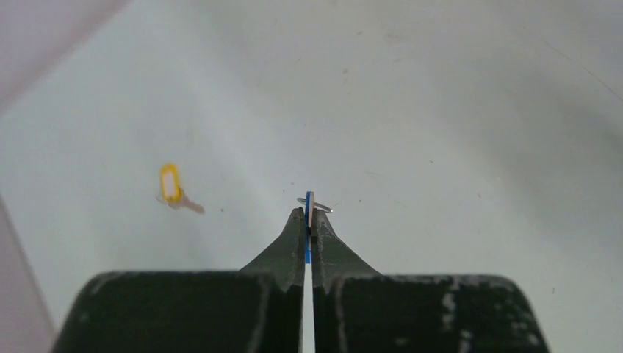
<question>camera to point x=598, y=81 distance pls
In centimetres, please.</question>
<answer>~30.2 cm</answer>
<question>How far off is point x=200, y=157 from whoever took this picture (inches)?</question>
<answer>~15.2 in</answer>
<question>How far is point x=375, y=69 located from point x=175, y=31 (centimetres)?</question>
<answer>~26.7 cm</answer>
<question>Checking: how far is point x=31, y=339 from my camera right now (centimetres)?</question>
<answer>~43.4 cm</answer>
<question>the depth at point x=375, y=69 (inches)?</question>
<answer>~13.8 in</answer>
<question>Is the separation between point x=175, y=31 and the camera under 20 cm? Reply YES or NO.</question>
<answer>NO</answer>
